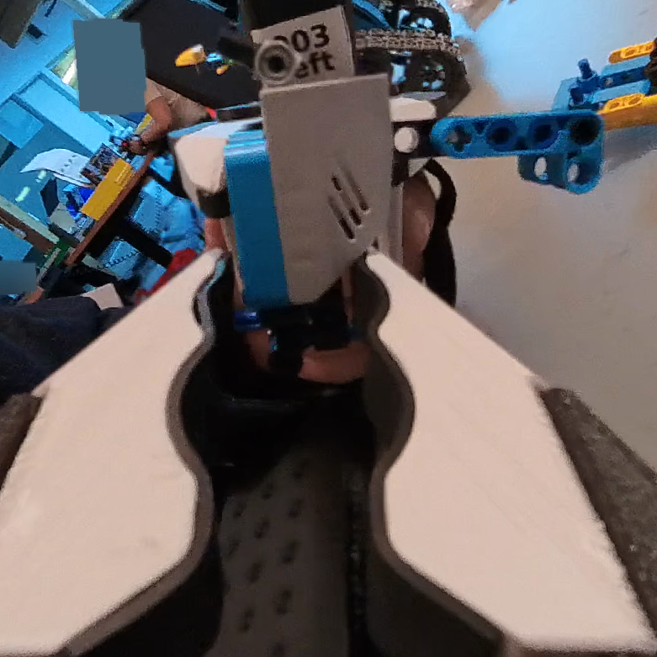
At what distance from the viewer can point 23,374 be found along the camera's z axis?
14.68 inches

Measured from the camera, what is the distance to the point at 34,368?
0.38 m

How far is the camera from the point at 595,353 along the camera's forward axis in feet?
0.79

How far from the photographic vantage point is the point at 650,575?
0.233 ft

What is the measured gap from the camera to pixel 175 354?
101 millimetres

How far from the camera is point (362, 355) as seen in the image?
26.8 centimetres

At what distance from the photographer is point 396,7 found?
1.694ft
